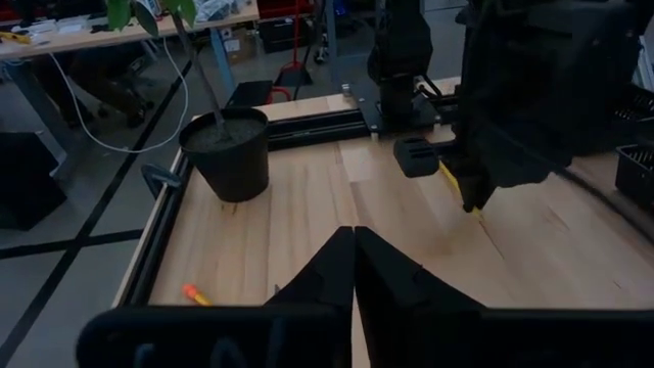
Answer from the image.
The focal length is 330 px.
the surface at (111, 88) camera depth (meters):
2.47
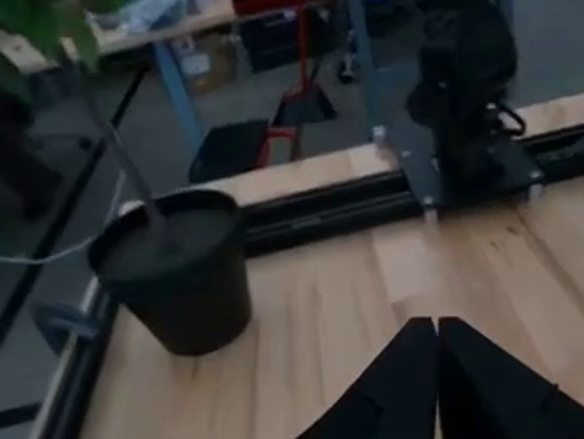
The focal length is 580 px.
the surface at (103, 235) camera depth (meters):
0.49
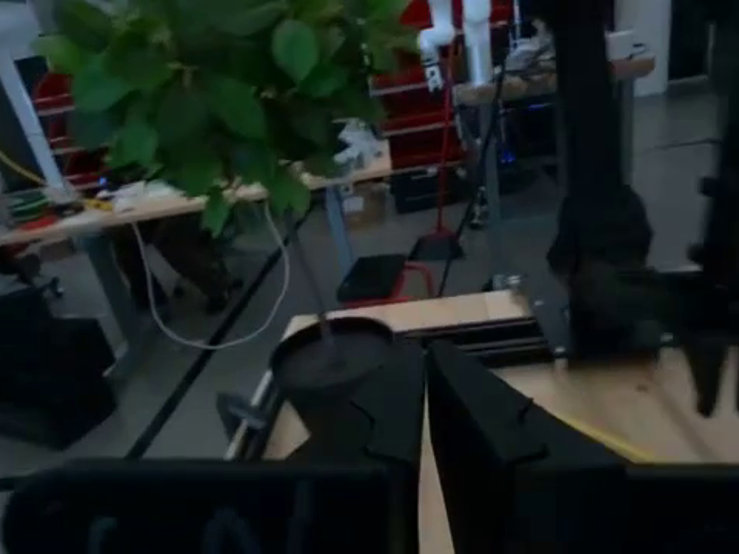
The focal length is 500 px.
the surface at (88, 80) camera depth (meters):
0.28
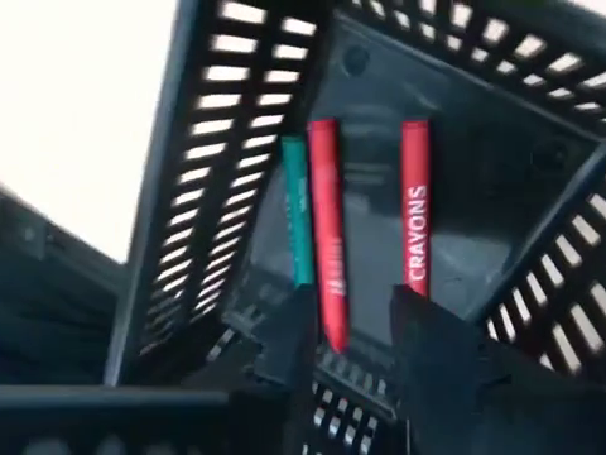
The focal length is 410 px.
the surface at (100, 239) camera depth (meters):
0.19
